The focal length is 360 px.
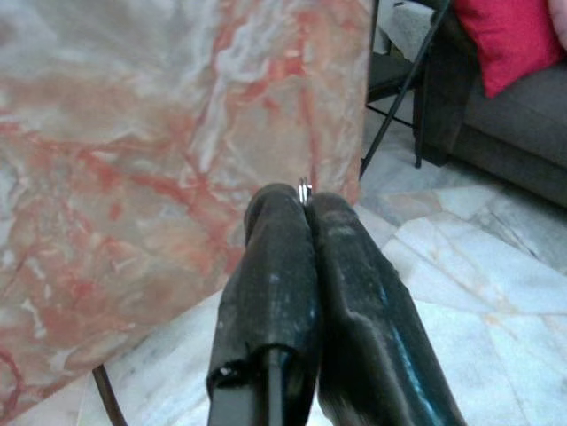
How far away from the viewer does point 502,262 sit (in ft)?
3.41

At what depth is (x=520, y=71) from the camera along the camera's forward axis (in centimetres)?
98.6

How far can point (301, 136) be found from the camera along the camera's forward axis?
2.120 ft

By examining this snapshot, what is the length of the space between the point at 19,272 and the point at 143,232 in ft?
0.51

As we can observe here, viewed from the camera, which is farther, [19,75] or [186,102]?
[186,102]

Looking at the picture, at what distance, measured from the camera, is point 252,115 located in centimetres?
55.6

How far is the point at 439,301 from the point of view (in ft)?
3.11

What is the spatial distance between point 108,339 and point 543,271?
3.673 feet

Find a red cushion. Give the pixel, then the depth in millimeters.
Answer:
(514, 35), 961 millimeters

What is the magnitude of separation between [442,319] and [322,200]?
3.162ft

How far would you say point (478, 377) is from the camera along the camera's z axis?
31.54 inches

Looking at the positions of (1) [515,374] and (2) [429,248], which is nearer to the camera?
(1) [515,374]

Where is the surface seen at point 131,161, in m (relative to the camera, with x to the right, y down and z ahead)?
(-0.196, -0.057, 0.464)

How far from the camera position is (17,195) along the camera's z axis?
15.70 inches

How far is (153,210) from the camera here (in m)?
0.52

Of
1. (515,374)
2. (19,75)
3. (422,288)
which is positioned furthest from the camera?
(422,288)

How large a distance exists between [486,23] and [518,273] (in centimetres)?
70.8

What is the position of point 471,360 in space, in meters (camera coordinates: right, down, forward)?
(0.447, 0.366, 0.829)
